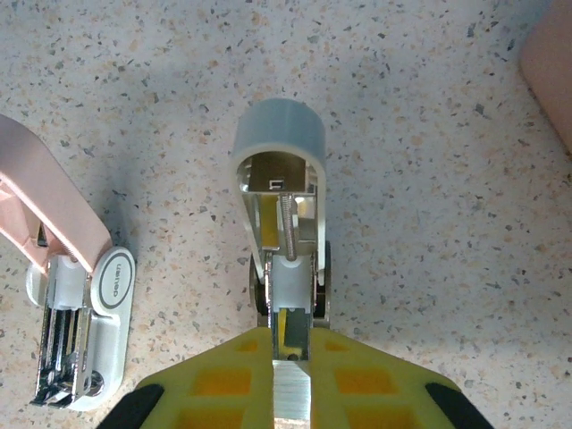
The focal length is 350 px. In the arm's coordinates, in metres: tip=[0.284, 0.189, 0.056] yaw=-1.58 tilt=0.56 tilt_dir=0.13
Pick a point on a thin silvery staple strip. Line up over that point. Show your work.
Thin silvery staple strip: pixel (290, 397)
Spot straight below the gripper: (298, 328)
Error right in the image: about -0.004 m
Error up in the image: about -0.024 m
Image right, in the arm's axes = (cos(yaw), sin(yaw)) = (cos(-1.58), sin(-1.58)) = (-0.009, -1.000)
Image up, in the arm's axes = (-sin(yaw), cos(yaw)) = (1.000, -0.009)
Move = error right * image right + error up * image up = -0.004 * (-0.009, -1.000) + (-0.024) * (1.000, -0.009) = (-0.024, 0.004) m
Target = tip + move = (0.284, 0.189) + (-0.024, 0.004) = (0.260, 0.193) m
Length of the move = sqrt((-0.024)^2 + 0.004^2) = 0.024 m
Lined up to begin with (within 0.02 m)? 0.024 >= 0.02, so no
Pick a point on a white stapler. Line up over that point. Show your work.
White stapler: pixel (108, 305)
Spot straight below the gripper: (298, 328)
Error right in the image: about -0.070 m
Error up in the image: about 0.007 m
Image right, in the arm's axes = (cos(yaw), sin(yaw)) = (cos(-1.58), sin(-1.58)) = (-0.009, -1.000)
Image up, in the arm's axes = (-sin(yaw), cos(yaw)) = (1.000, -0.009)
Move = error right * image right + error up * image up = -0.070 * (-0.009, -1.000) + 0.007 * (1.000, -0.009) = (0.008, 0.070) m
Target = tip + move = (0.284, 0.189) + (0.008, 0.070) = (0.292, 0.259) m
Length of the move = sqrt(0.008^2 + 0.070^2) = 0.070 m
Lined up to begin with (within 0.02 m)? 0.070 >= 0.02, so no
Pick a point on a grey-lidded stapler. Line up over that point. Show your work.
Grey-lidded stapler: pixel (279, 134)
Spot straight below the gripper: (298, 328)
Error right in the image: about 0.000 m
Error up in the image: about 0.051 m
Image right, in the arm's axes = (cos(yaw), sin(yaw)) = (cos(-1.58), sin(-1.58)) = (-0.009, -1.000)
Image up, in the arm's axes = (-sin(yaw), cos(yaw)) = (1.000, -0.009)
Move = error right * image right + error up * image up = 0.000 * (-0.009, -1.000) + 0.051 * (1.000, -0.009) = (0.051, 0.000) m
Target = tip + move = (0.284, 0.189) + (0.051, 0.000) = (0.335, 0.189) m
Length of the move = sqrt(0.051^2 + 0.000^2) = 0.051 m
Lined up to begin with (within 0.02 m)? 0.051 >= 0.02, so no
